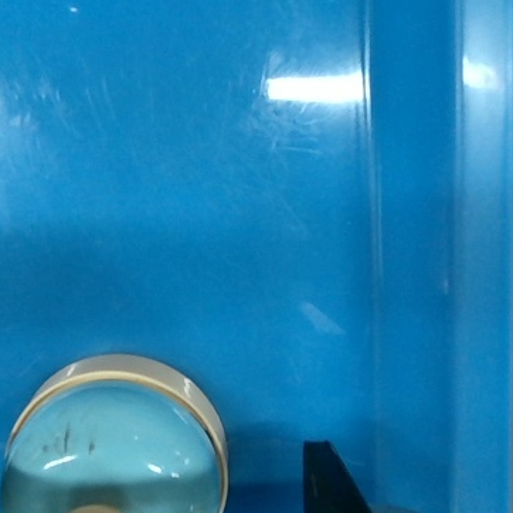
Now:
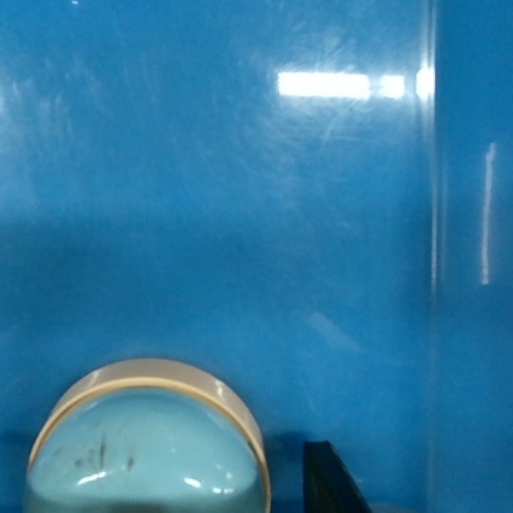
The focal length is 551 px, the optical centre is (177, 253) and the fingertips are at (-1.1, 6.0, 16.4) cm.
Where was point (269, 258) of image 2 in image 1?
[226, 261]
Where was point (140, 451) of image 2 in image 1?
[100, 437]
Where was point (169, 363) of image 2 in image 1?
[134, 358]
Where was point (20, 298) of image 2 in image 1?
out of view
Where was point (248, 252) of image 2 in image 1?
[206, 256]
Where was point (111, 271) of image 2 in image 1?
[80, 275]
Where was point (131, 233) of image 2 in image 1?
[97, 239]
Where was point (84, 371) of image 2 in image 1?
[58, 367]
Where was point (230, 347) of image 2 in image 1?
[192, 344]
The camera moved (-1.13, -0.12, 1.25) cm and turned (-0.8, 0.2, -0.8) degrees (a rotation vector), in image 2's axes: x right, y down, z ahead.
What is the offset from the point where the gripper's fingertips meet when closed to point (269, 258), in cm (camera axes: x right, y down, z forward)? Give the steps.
In image 1: (226, 261)
Lens distortion: small
With the camera's turn undone = (226, 261) rotated by (0.8, -0.2, 0.8) degrees = (224, 254)
Disparity in x = 224 - 269 = -45 px
Pixels from centre = 224 - 177 = 47 px
Depth = (focal length * move right - pixels from centre * move ahead) / disparity = (551 * (-1.13) - 47 * 1.25) / (-45) = (-622.63 - 58.75) / (-45) = -681.38 / (-45) = 15.1 cm
Right of the camera = (x - centre x) * depth / focal length = (269 - 177) * 15.1 / 551 = 2.5 cm
Down from the camera = (y - centre y) * depth / focal length = (258 - 253) * 15.1 / 551 = 0.1 cm
Offset = (right, down, depth) - fingertips = (2.5, 0.1, 15.1) - (-1.1, 6.0, 16.4) = (3.6, -5.9, -1.3) cm
If I closed now, would that point be between the fingertips? no
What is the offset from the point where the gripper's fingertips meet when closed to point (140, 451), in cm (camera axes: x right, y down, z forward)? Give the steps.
In image 1: (100, 437)
Lens distortion: small
With the camera's turn undone = (100, 437) rotated by (0.8, -0.2, 0.8) degrees = (96, 427)
Disparity in x = 96 - 140 = -44 px
Pixels from centre = 96 - 177 = -81 px
Depth = (focal length * move right - pixels from centre * move ahead) / disparity = (551 * (-1.13) - (-81) * 1.25) / (-44) = (-622.63 - (-101.25)) / (-44) = -521.38 / (-44) = 11.8 cm
Right of the camera = (x - centre x) * depth / focal length = (140 - 177) * 11.8 / 551 = -0.8 cm
Down from the camera = (y - centre y) * depth / focal length = (451 - 253) * 11.8 / 551 = 4.2 cm
Offset = (right, down, depth) - fingertips = (-0.8, 4.2, 11.8) - (-1.1, 6.0, 16.4) = (0.3, -1.8, -4.6) cm
If I closed now, would that point be between the fingertips? no
